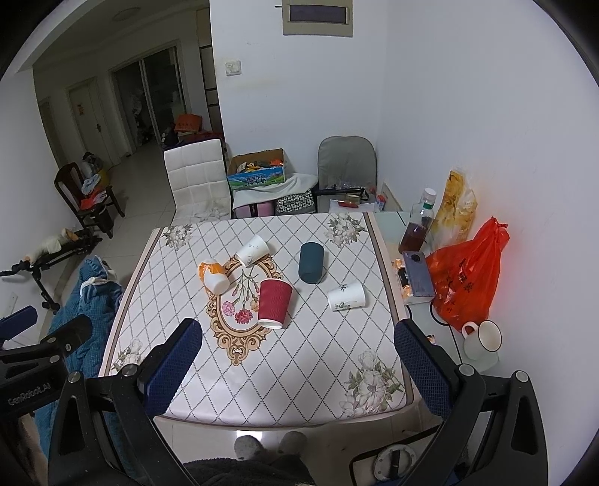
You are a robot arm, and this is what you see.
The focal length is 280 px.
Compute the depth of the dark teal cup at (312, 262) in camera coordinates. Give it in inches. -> 32.0 inches
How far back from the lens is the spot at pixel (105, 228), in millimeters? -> 2053 millimeters
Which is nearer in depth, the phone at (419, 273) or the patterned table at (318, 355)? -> the patterned table
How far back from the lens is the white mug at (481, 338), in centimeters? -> 67.4 centimeters
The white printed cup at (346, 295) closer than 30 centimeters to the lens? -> nope
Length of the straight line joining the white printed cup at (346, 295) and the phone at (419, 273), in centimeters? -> 29.2 centimeters
